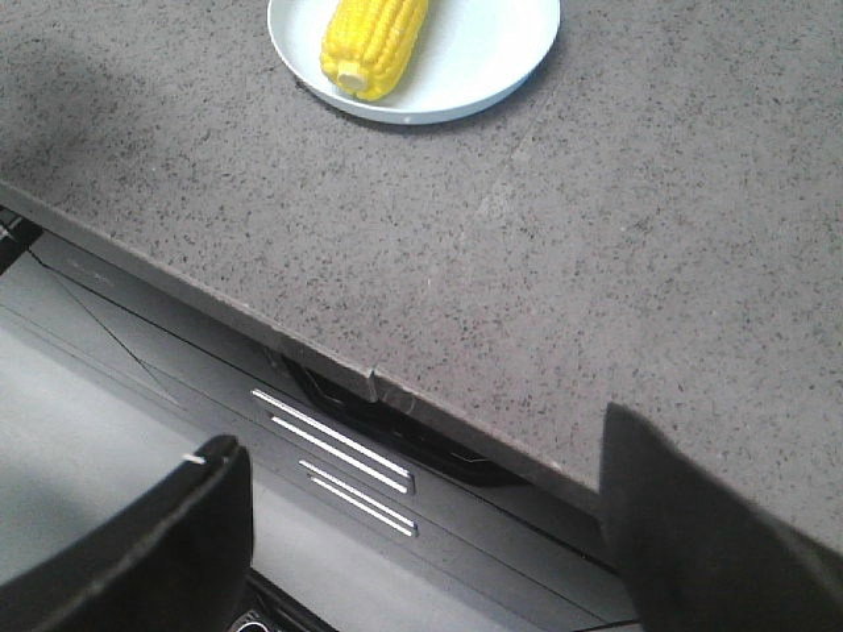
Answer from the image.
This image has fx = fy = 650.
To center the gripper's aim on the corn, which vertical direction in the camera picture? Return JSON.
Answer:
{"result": "up"}
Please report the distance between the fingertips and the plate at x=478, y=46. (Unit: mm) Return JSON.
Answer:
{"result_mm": 365}
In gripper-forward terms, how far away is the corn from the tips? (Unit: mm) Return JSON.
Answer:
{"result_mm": 297}
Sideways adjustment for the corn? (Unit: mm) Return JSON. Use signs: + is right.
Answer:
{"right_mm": -31}
